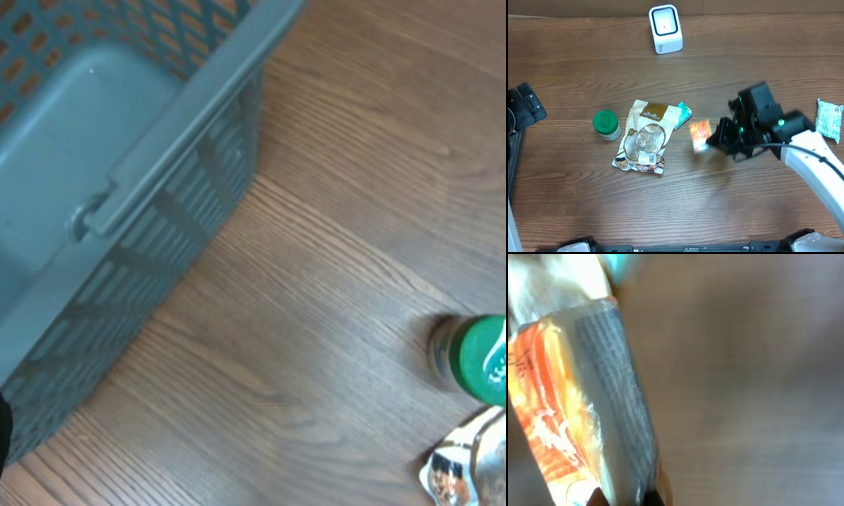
[INFO] the surface at 683,454 range from camera: 10.4 in
[INFO] the surface at 559,289 depth from viewpoint: 9.0 in
[INFO] additional distance the surface at 842,413 beyond the surface at 608,493: 4.9 in
[INFO] range to the surface at 637,280: 9.1 in
[INFO] line length the surface at 842,413 to the surface at 774,364: 1.9 in
